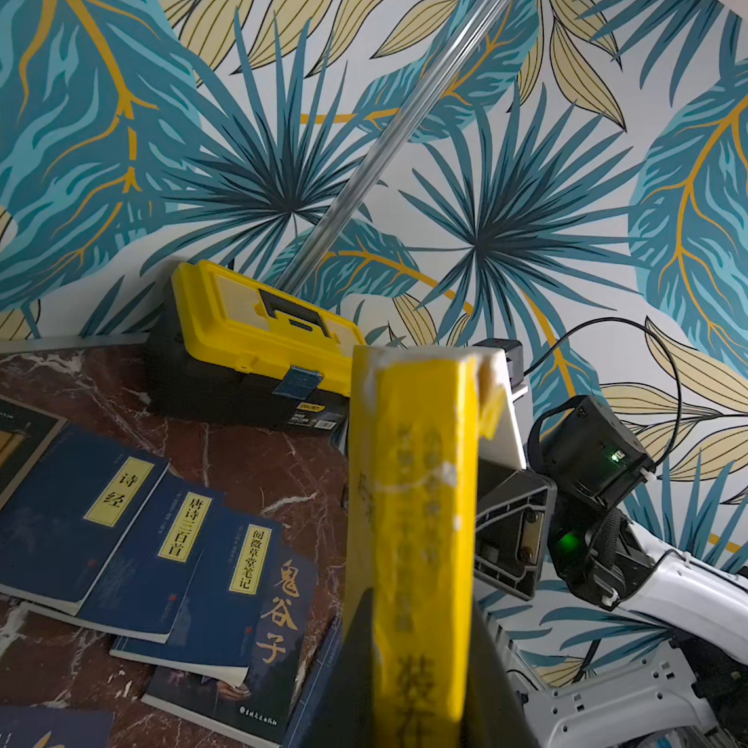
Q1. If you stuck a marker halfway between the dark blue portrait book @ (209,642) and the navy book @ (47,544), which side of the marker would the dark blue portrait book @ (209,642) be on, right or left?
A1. right

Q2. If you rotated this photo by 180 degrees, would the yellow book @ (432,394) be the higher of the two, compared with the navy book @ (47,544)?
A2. no

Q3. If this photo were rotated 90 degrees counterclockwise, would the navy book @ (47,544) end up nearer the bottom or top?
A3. bottom

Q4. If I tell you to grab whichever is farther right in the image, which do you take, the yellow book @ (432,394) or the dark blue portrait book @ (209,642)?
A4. the yellow book

